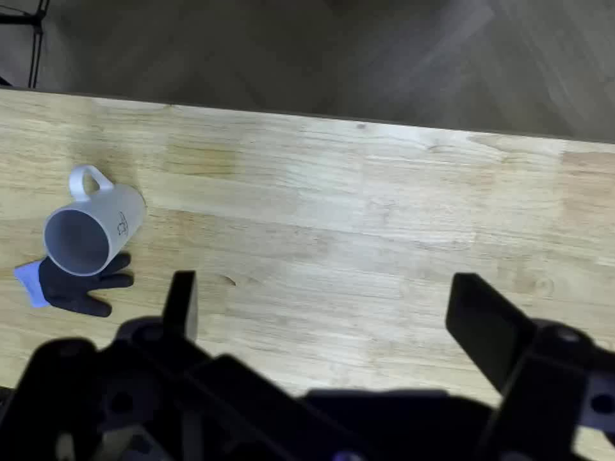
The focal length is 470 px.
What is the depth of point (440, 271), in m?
0.593
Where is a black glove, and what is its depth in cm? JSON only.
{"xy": [65, 287], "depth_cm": 70.1}
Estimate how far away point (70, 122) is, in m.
0.615
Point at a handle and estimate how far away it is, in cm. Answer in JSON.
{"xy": [79, 194], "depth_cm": 53.3}
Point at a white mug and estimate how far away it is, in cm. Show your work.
Location: (85, 244)
Opposite edges: (66, 270), (113, 184)
Span in the image = √((113 - 66)² + (270 - 184)²) = 98 px
Actual span ≈ 12.4 cm
Depth = focal length × actual span / span in the image = 470 × 12.4 / 98 = 59.5 cm
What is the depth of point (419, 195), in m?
0.561
